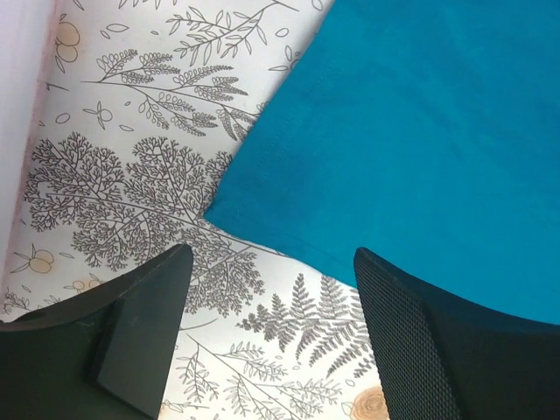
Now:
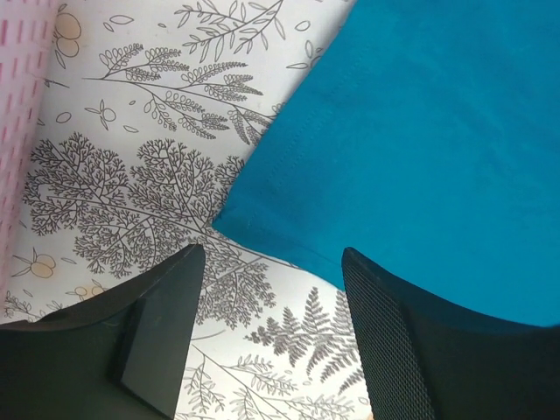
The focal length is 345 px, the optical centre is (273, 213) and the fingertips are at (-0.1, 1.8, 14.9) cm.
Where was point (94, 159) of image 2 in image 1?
[92, 157]
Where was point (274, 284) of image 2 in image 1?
[262, 272]
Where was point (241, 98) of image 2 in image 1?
[228, 98]
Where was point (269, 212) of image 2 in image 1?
[256, 203]
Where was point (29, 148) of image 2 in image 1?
[30, 148]
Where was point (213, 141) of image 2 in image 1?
[203, 138]
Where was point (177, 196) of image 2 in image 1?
[170, 190]
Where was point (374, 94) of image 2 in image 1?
[347, 92]
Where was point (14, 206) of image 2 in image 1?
[15, 202]
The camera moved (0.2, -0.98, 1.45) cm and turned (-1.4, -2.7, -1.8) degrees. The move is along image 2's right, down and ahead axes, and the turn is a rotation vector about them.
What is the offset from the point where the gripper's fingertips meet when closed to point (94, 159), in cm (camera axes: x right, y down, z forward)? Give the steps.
Same point in image 1: (92, 157)
Lens distortion: small
Without the rotation = (92, 157) rotated by (1.4, 2.7, 1.8) degrees = (113, 144)
Disparity in x = 113 − 94 = 19 px
Pixels from centre = 113 − 273 = -160 px
Depth = (focal length × move right − pixels from centre × move ahead) ÷ disparity = (345 × 0.2 − (-160) × 1.45) ÷ 19 = (69 − (-232)) ÷ 19 = 301 ÷ 19 = 15.8 cm
Right of the camera = (x − centre x) × depth ÷ focal length = (94 − 273) × 15.8 ÷ 345 = -8.2 cm
Down from the camera = (y − centre y) × depth ÷ focal length = (159 − 213) × 15.8 ÷ 345 = -2.5 cm
From the fingertips = (right, down, depth) − fingertips = (-8.2, -2.5, 15.8) − (-0.1, 1.8, 14.9) = (-8.1, -4.3, 0.9) cm
Between the fingers? no
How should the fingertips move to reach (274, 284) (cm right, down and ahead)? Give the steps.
Same point in image 1: (262, 272)
Lens distortion: small
Without the rotation = (262, 272) rotated by (1.4, 2.7, 1.8) degrees = (277, 263)
Disparity in y = 263 − 284 = -21 px
Pixels from centre = 263 − 213 = 50 px
Depth = (focal length × move down − pixels from centre × move ahead) ÷ disparity = (345 × (-0.98) − 50 × 1.45) ÷ (-21) = (-338.1 − 72.5) ÷ (-21) = -410.6 ÷ (-21) = 19.6 cm
Right of the camera = (x − centre x) × depth ÷ focal length = (274 − 273) × 19.6 ÷ 345 = 0.1 cm
Down from the camera = (y − centre y) × depth ÷ focal length = (284 − 213) × 19.6 ÷ 345 = 4.0 cm
From the fingertips = (right, down, depth) − fingertips = (0.1, 4.0, 19.6) − (-0.1, 1.8, 14.9) = (0.2, 2.2, 4.7) cm
Between the fingers? no
